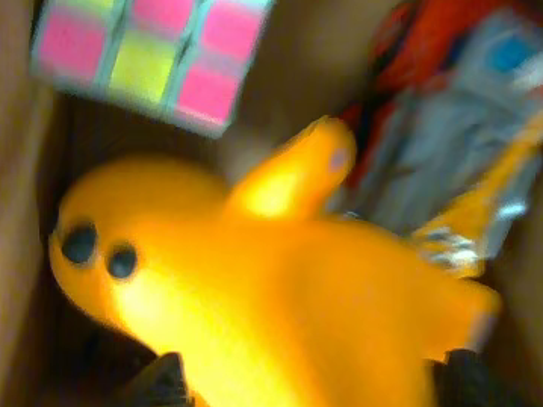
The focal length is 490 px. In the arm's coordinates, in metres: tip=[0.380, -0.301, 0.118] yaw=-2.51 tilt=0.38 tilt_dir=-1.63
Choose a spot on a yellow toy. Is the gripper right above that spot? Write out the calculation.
Yellow toy: pixel (304, 310)
Going straight down, the gripper lands at: (290, 323)
Error right in the picture ≈ 0.004 m
Error up in the picture ≈ 0.002 m
Picture right, in the arm's axes = (cos(yaw), sin(yaw)) = (cos(-2.51), sin(-2.51)) = (-0.807, -0.590)
Picture up, in the arm's axes = (-sin(yaw), cos(yaw)) = (0.590, -0.807)
Move = error right × picture right + error up × picture up = 0.004 × (-0.807, -0.590) + 0.002 × (0.590, -0.807) = (-0.002, -0.004) m
Goal = tip + move = (0.380, -0.301) + (-0.002, -0.004) = (0.378, -0.305) m
Length of the move = √((-0.002)² + (-0.004)²) = 0.004 m
Lined up (within 0.02 m)? 0.004 < 0.02, so yes
